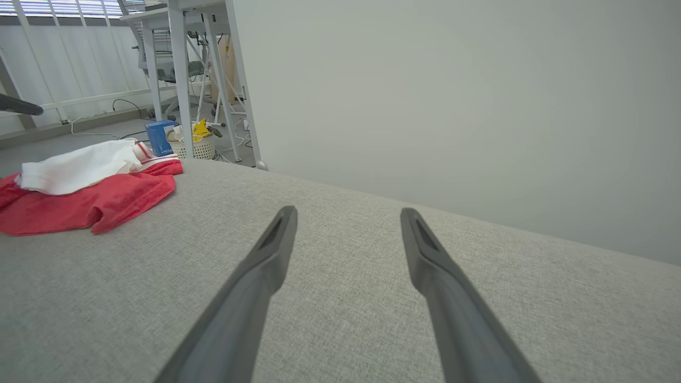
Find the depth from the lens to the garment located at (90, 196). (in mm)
The camera is 293 mm from the garment located at (90, 196).

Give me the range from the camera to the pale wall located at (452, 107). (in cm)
It's roughly 44.7 cm from the lens.

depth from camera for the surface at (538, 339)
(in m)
Estimated at 0.158 m.

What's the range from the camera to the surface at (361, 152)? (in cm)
Roughly 58.5 cm.

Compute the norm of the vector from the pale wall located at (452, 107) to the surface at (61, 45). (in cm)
Somewhere around 319.7 cm.

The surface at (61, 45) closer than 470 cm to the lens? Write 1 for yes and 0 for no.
1

